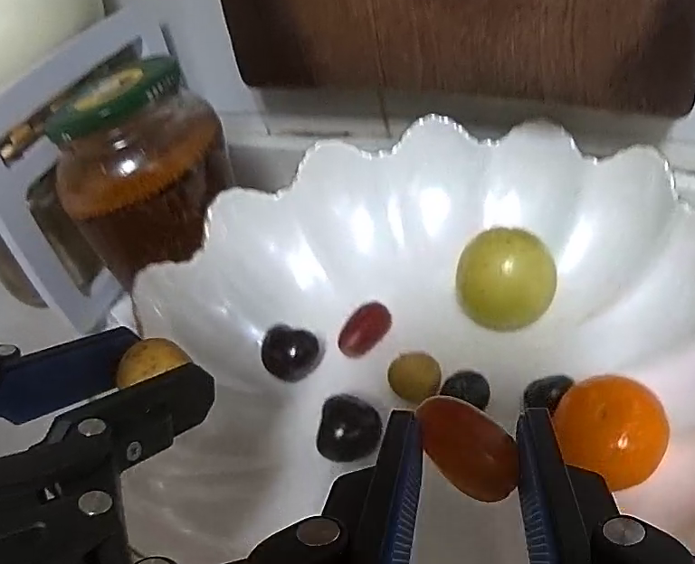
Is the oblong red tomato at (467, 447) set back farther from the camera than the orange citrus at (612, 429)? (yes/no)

No.

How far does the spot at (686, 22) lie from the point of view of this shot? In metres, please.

0.181 m.

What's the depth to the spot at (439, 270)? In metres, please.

0.297 m.

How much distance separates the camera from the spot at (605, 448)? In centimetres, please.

17.2 cm.

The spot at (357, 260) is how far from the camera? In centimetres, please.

30.6 cm.

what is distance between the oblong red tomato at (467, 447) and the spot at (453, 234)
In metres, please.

0.202 m.

